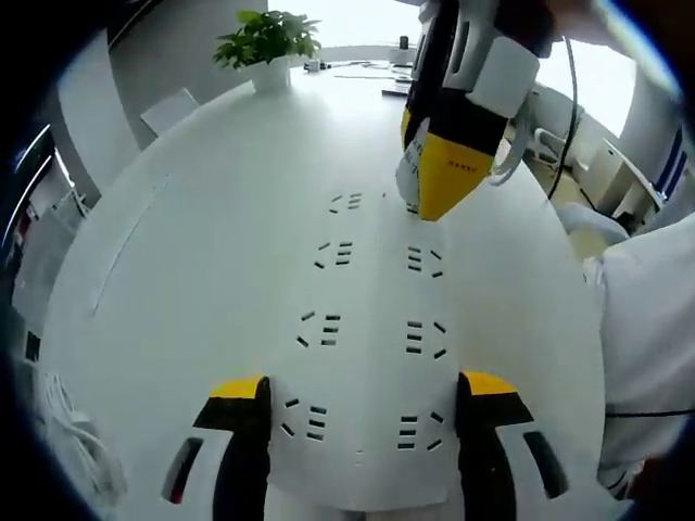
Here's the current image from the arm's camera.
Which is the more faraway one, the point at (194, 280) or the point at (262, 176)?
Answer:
point at (262, 176)
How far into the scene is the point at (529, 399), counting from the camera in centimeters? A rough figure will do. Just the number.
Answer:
10
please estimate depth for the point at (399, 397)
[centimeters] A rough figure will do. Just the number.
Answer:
9
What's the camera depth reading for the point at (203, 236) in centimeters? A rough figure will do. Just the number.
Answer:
19
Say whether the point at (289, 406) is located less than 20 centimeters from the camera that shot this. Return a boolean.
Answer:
true
